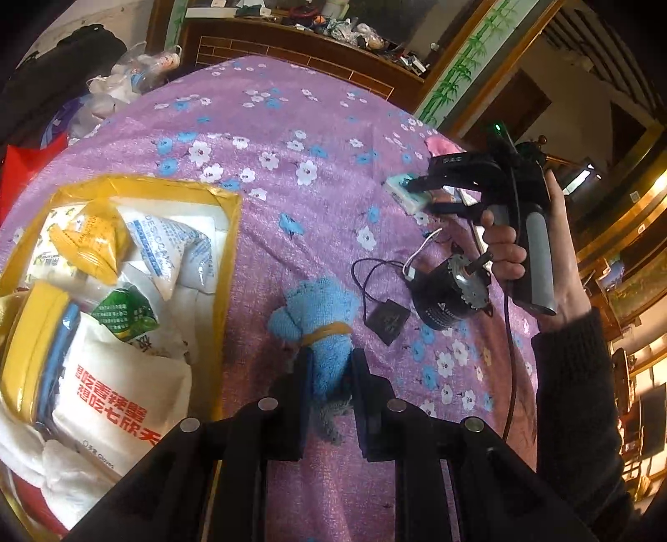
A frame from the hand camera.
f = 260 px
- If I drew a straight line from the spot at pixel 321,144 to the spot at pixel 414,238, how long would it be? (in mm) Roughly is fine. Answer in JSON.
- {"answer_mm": 184}
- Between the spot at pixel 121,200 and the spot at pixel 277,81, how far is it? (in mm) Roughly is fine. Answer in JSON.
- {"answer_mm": 438}
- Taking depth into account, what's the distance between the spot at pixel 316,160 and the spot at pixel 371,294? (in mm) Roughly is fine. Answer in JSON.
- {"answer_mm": 150}
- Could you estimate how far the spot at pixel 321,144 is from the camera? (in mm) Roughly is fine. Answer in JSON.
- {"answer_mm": 318}
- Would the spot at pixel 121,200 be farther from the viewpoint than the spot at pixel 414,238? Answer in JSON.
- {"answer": false}
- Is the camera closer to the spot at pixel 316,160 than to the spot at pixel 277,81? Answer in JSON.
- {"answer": true}
